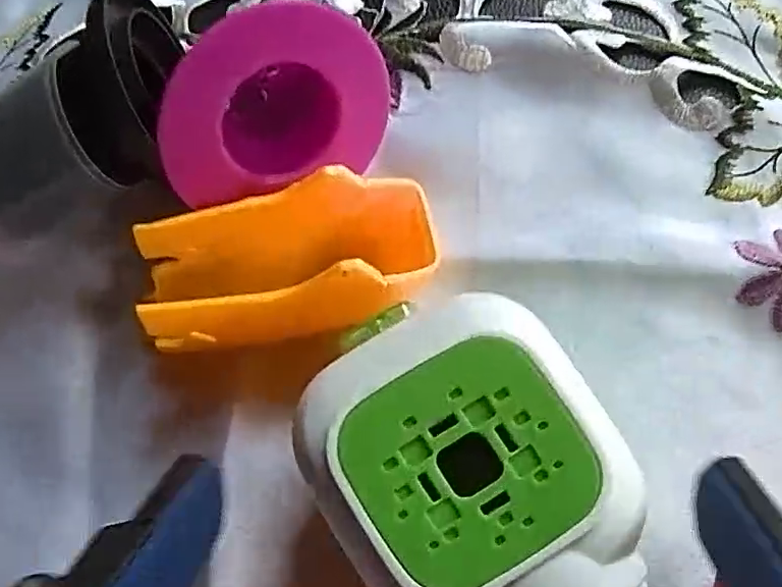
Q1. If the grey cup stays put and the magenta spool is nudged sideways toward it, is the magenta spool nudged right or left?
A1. left

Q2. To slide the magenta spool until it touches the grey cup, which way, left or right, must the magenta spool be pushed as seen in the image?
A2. left

